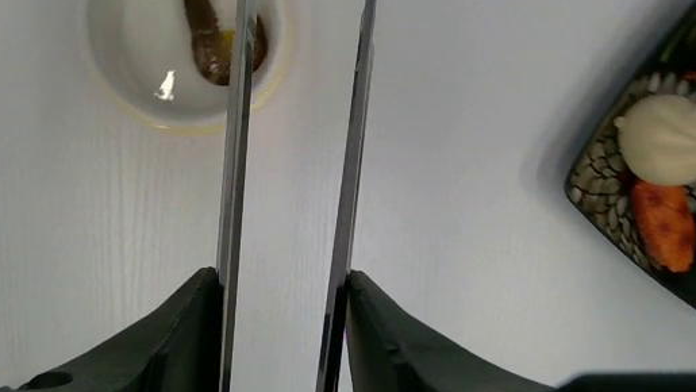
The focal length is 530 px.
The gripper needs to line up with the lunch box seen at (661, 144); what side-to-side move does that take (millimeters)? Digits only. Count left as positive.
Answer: -224
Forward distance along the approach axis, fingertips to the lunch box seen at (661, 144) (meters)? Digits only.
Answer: 0.156
